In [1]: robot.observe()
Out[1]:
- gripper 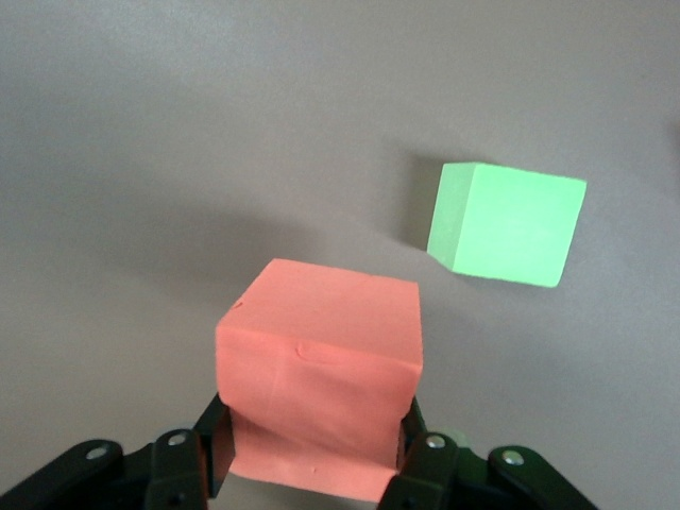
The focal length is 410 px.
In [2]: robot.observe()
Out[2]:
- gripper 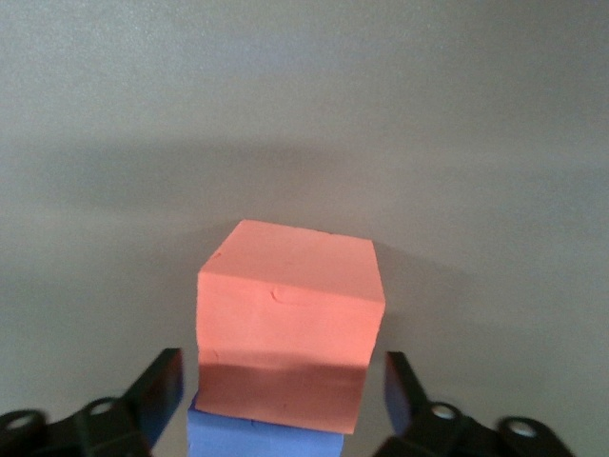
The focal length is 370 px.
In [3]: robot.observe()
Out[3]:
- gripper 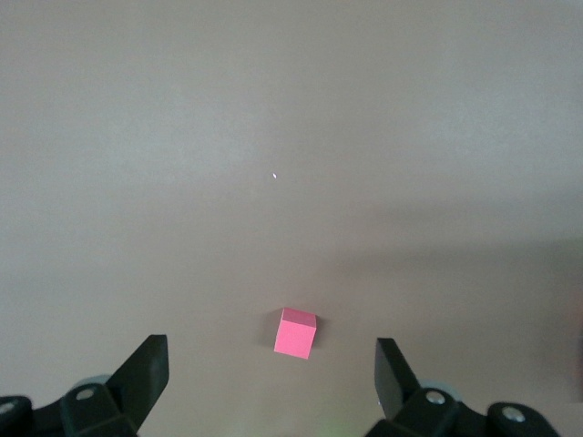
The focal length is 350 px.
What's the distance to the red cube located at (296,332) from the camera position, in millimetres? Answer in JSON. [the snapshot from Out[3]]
{"result_mm": 598}
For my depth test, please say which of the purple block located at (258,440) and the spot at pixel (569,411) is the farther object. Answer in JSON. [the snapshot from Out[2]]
{"result": "spot at pixel (569,411)"}
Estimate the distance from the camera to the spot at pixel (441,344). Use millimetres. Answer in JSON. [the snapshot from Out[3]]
{"result_mm": 659}
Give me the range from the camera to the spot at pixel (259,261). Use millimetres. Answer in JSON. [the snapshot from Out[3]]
{"result_mm": 638}
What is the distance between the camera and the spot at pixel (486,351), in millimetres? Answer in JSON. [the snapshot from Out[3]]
{"result_mm": 660}
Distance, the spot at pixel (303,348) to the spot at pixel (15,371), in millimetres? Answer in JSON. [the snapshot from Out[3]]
{"result_mm": 559}
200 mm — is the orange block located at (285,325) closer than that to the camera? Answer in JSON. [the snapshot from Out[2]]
{"result": true}
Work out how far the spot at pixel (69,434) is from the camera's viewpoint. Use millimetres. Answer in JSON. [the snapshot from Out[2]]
{"result_mm": 101}
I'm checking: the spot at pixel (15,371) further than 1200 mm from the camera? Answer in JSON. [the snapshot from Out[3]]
{"result": false}
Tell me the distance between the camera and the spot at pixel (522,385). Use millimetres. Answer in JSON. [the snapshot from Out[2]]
{"result_mm": 186}
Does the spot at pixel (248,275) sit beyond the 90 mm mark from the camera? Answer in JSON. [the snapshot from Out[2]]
{"result": true}
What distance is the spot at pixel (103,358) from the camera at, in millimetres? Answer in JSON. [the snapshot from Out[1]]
{"result_mm": 284}
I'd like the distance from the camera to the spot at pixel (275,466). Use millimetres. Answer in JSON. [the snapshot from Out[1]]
{"result_mm": 133}
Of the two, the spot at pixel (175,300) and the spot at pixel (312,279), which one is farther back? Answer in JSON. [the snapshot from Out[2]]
{"result": "spot at pixel (175,300)"}
